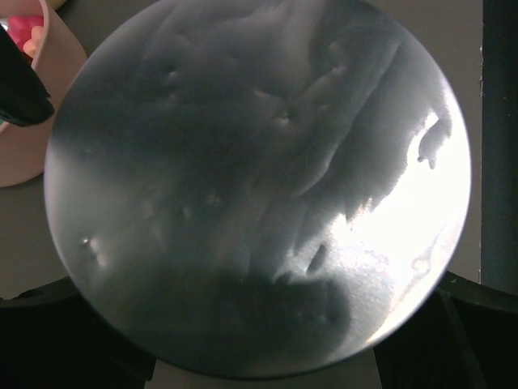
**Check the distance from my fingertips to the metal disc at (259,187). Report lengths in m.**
0.091 metres

